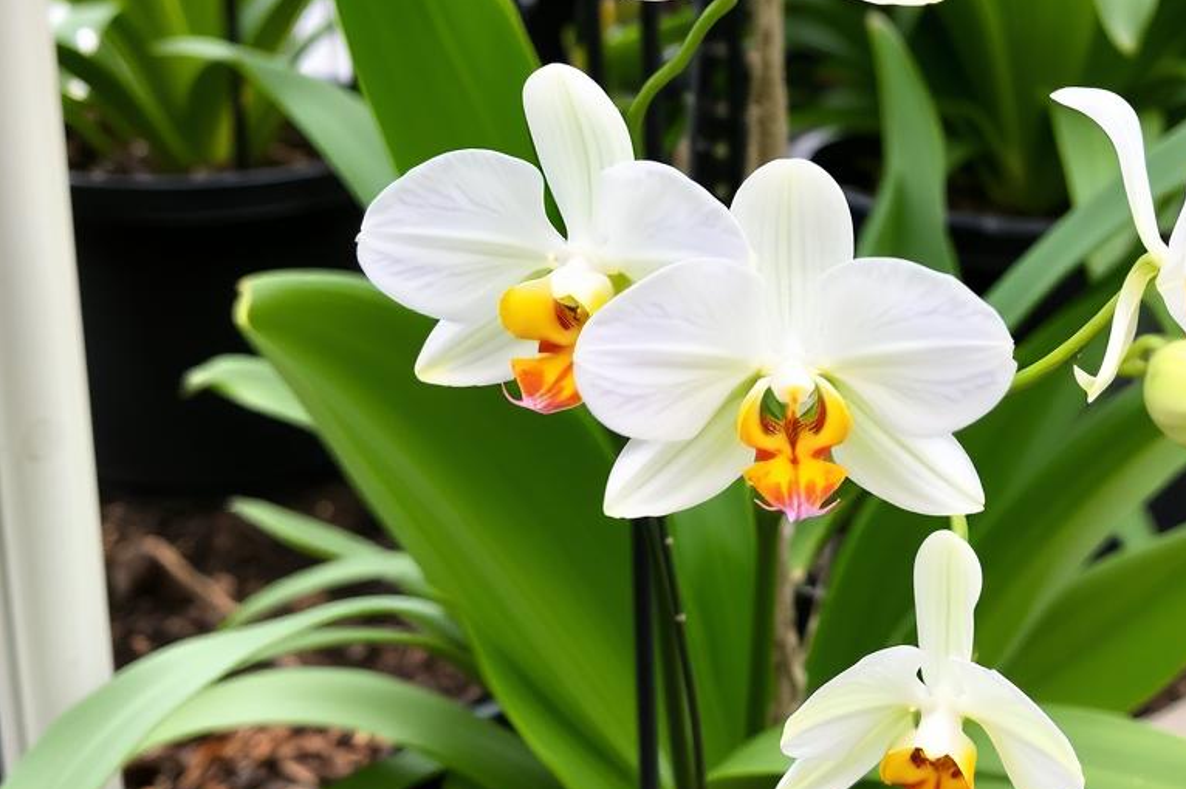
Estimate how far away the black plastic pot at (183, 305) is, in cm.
151.8
